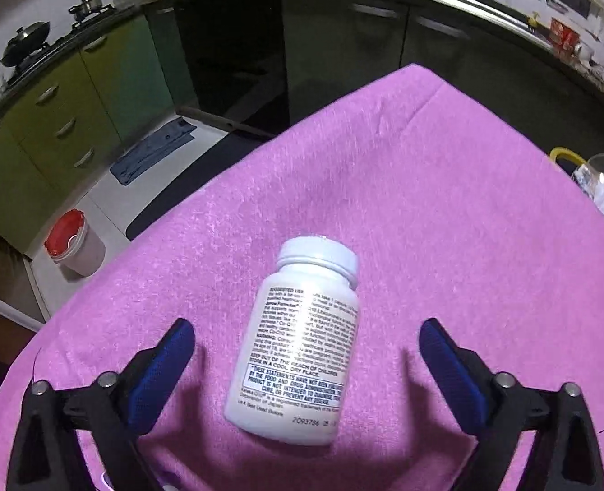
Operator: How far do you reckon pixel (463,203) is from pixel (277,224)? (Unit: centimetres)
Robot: approx. 13.0 cm
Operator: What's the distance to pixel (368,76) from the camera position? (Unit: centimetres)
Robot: approx. 71.7 cm
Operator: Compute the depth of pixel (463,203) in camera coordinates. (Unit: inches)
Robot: approx. 6.8 in
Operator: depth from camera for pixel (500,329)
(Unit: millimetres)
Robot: approx. 129 mm
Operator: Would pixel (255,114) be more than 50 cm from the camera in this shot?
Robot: yes
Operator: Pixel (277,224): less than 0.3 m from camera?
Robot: yes
